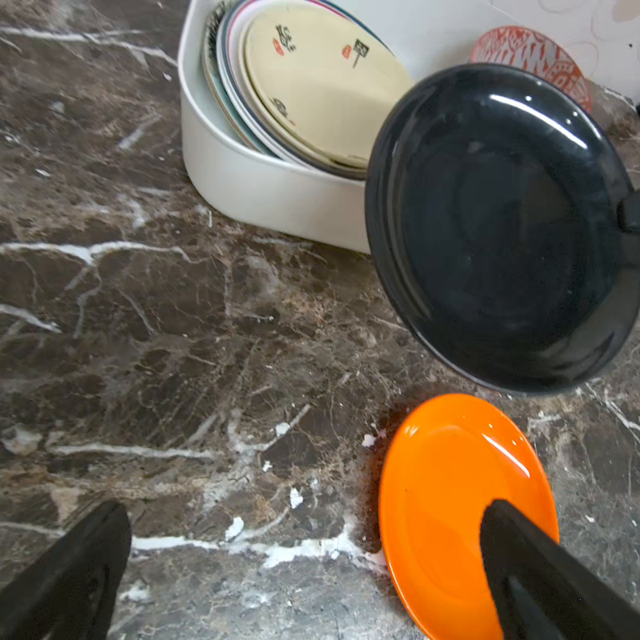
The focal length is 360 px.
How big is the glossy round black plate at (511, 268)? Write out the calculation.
Actual size ~ 14.8 cm
Edges: (461, 66), (546, 392)
Apparent size = sqrt((546 - 461)**2 + (392 - 66)**2) = 337 px
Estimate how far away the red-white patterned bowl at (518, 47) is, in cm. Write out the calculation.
Actual size ~ 10.5 cm
Edges: (480, 37), (586, 82)
Apparent size = sqrt((586 - 480)**2 + (82 - 37)**2) = 115 px
Distance = focal length * actual size / apparent size = 360 * 10.5 / 115 = 32.9 cm
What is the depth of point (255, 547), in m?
0.206
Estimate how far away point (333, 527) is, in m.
0.225
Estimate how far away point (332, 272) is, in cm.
28.2
